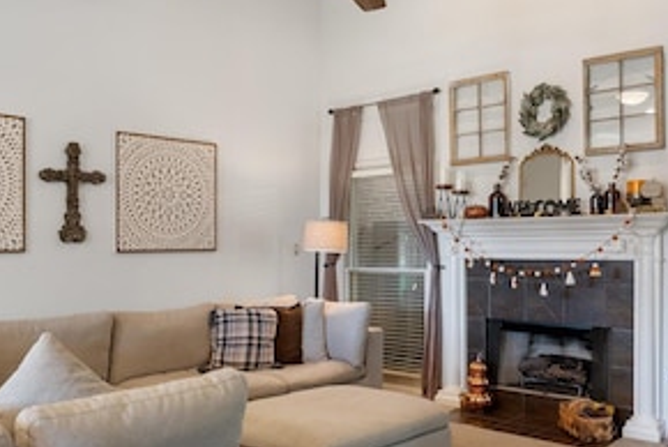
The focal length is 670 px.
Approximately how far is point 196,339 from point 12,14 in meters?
2.46

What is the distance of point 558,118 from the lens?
4.86 meters

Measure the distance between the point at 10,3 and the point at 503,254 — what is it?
12.5 feet

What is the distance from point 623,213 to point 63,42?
401 cm

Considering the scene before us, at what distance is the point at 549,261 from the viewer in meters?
4.85

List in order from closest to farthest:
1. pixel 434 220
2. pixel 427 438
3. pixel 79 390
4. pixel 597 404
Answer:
pixel 79 390, pixel 427 438, pixel 597 404, pixel 434 220

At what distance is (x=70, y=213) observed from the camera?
15.9 feet

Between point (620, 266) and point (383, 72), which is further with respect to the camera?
point (383, 72)

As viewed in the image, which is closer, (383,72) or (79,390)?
(79,390)

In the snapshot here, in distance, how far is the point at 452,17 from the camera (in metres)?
5.60

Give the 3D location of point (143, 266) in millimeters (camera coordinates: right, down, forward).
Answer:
(-1426, 332, 5243)

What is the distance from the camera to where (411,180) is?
575cm

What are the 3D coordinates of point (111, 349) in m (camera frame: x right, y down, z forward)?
(-1.45, 0.84, 4.55)

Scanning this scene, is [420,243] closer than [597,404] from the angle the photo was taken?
No

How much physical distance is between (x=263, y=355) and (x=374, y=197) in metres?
2.18

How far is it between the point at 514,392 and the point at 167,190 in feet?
10.3

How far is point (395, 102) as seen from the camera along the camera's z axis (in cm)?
591

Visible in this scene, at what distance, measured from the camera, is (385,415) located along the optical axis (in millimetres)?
3323

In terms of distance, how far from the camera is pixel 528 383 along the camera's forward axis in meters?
5.19

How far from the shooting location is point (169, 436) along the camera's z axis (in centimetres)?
183

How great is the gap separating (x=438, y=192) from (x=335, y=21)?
6.87 ft

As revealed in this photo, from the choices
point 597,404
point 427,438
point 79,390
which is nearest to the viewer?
point 79,390

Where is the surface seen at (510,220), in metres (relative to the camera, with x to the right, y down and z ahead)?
(1.33, -0.02, 4.92)
